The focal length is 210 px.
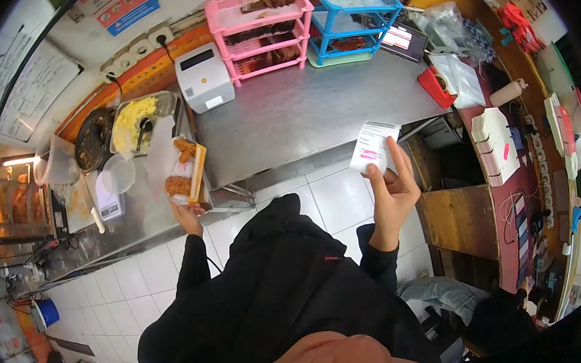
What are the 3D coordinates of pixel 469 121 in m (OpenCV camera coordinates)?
(0.903, -0.316, 0.759)

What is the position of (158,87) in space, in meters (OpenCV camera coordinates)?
(-0.606, -0.447, 0.786)

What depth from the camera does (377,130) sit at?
28.6 cm

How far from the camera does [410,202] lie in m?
0.27

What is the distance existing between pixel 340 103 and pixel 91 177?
1125 millimetres

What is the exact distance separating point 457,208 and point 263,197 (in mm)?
1310

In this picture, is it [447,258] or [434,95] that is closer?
[434,95]

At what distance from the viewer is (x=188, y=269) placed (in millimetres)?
456

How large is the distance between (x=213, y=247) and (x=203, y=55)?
1.28 metres

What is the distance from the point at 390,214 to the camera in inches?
10.88

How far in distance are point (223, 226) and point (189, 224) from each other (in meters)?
0.93

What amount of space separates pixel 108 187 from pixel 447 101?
5.000 ft

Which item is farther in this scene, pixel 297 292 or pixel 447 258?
pixel 447 258

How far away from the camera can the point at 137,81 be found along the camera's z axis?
0.70m

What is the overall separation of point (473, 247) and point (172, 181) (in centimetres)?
152.6

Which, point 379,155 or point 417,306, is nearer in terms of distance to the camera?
point 379,155

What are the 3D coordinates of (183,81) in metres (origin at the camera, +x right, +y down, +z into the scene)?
(-0.367, -0.355, 0.614)

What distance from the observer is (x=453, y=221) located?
1039 mm

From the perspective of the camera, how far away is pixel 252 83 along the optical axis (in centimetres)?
81.7

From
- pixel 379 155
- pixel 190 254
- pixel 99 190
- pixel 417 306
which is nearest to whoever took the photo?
pixel 379 155

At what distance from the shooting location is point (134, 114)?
2.139ft

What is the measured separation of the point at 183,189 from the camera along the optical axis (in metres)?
0.57

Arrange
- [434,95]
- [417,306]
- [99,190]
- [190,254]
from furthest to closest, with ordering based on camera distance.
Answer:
[417,306]
[434,95]
[99,190]
[190,254]
